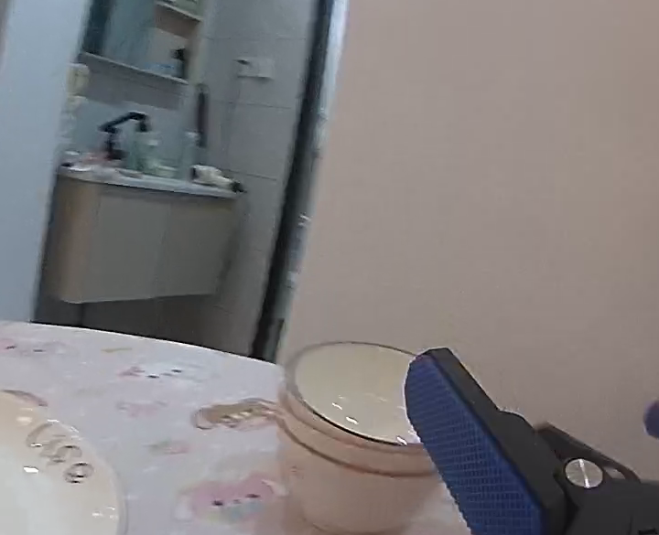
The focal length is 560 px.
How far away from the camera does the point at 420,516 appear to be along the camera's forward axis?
35.3 centimetres

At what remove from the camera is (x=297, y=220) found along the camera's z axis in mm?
2342

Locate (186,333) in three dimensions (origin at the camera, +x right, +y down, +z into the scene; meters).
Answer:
(-0.637, 0.305, 2.484)

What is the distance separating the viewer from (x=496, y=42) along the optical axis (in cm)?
61.4

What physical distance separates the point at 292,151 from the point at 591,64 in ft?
5.652

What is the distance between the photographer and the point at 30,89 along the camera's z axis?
1.288m

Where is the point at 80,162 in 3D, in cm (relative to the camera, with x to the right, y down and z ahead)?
(-76.8, -32.2, 159.9)

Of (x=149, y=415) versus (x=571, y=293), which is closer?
(x=149, y=415)

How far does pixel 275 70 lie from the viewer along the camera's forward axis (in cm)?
222.5

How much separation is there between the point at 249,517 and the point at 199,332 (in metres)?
2.199

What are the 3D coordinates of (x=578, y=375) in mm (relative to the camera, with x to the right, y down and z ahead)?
(287, 126, 586)

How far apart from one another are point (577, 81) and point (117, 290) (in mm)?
1572

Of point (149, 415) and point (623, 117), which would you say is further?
point (623, 117)

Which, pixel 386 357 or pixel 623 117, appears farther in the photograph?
pixel 623 117

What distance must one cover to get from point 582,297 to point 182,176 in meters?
1.967

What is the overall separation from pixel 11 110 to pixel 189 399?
1183 millimetres

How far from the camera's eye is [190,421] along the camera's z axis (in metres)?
0.424

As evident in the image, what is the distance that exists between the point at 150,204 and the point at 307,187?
2.478ft

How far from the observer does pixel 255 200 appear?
227.7 cm

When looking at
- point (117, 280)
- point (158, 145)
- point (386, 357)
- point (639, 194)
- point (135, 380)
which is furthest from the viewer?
point (158, 145)

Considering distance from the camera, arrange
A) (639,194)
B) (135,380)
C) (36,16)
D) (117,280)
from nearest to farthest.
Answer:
(135,380)
(639,194)
(36,16)
(117,280)

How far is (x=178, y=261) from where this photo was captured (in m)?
1.969

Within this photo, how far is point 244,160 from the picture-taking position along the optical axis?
2.301m
